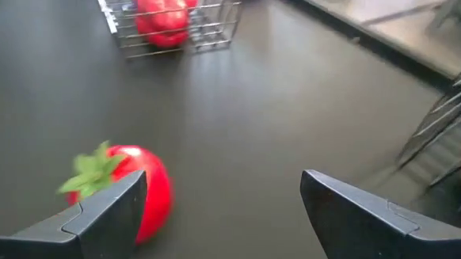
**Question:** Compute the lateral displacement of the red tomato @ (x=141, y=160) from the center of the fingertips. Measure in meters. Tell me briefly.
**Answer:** 0.054 m left or so.

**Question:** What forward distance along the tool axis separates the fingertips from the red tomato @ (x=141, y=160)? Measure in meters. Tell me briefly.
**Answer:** Looks like 0.060 m.

